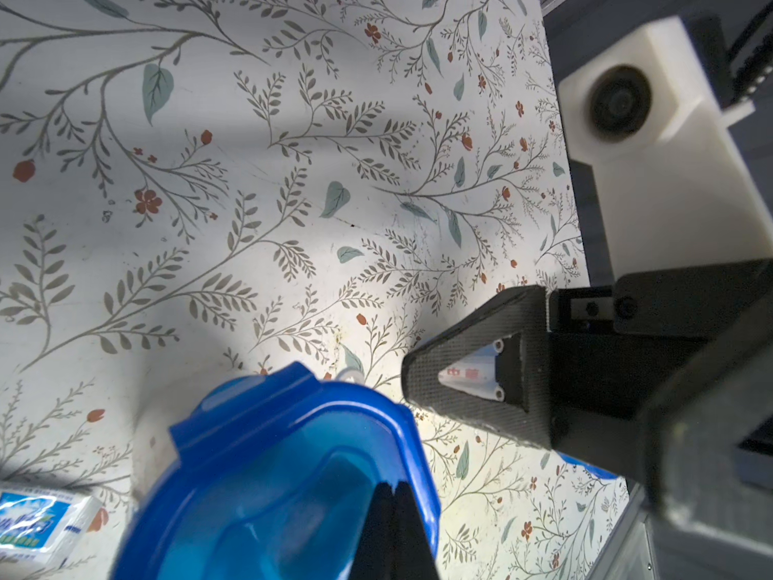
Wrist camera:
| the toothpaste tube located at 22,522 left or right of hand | left |
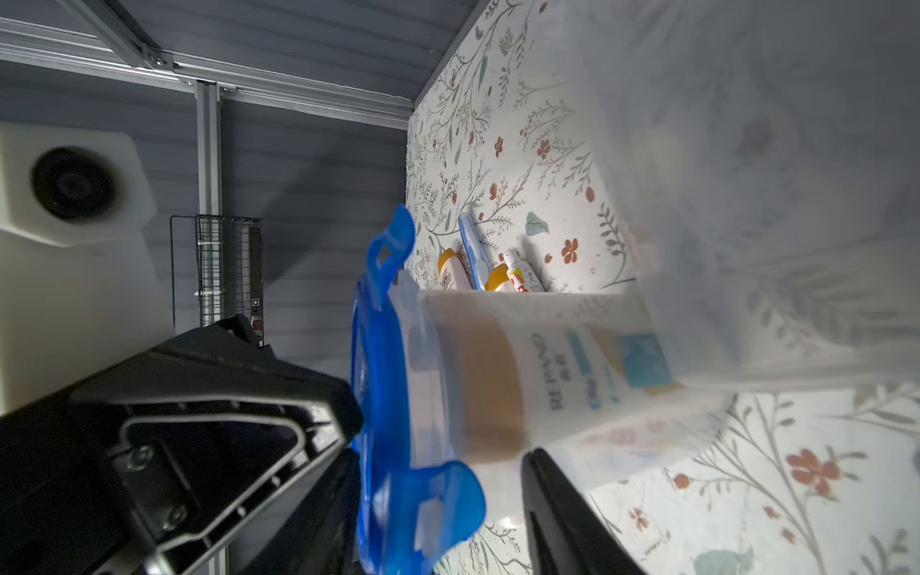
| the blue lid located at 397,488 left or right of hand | left |
